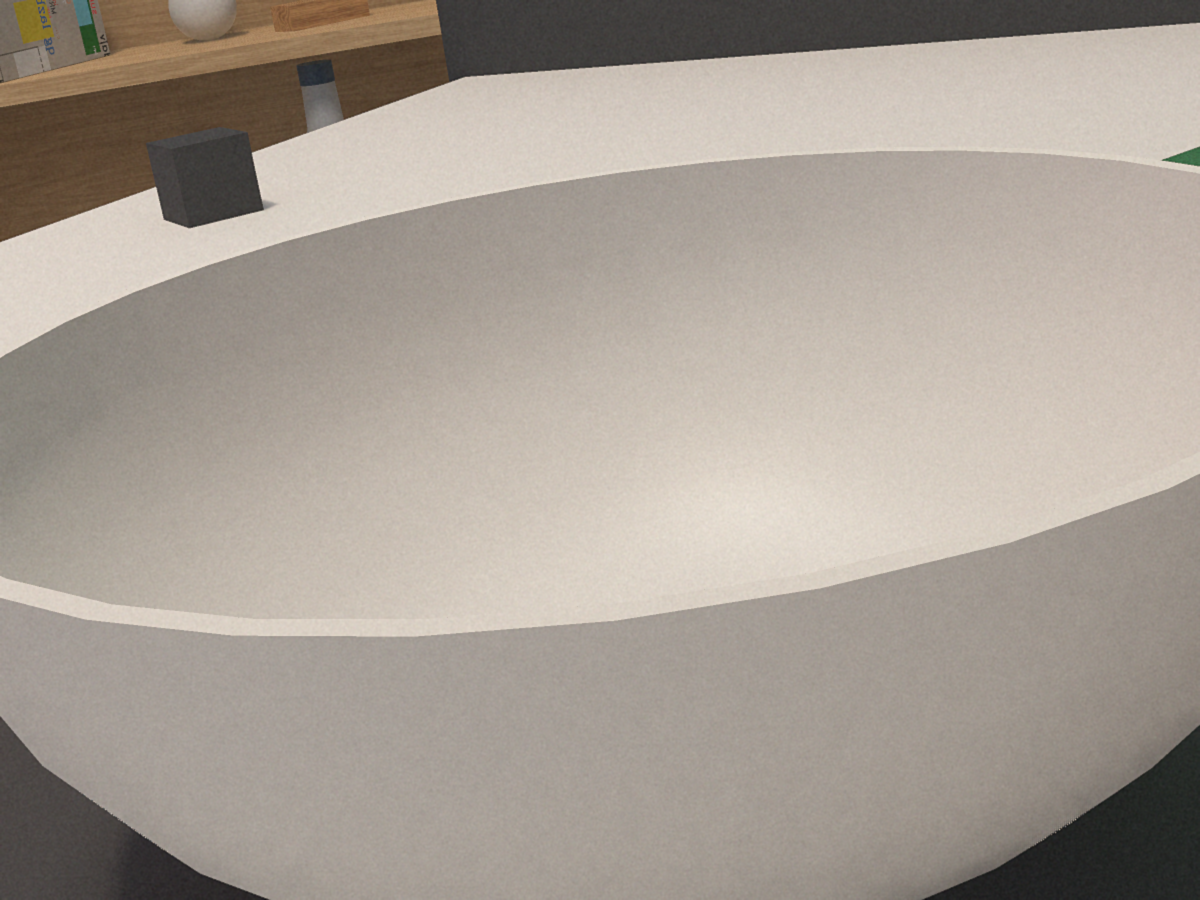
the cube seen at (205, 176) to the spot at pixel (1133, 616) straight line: 22.8 inches
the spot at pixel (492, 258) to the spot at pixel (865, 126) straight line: 16.1 inches
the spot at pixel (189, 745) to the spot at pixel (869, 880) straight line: 2.5 inches
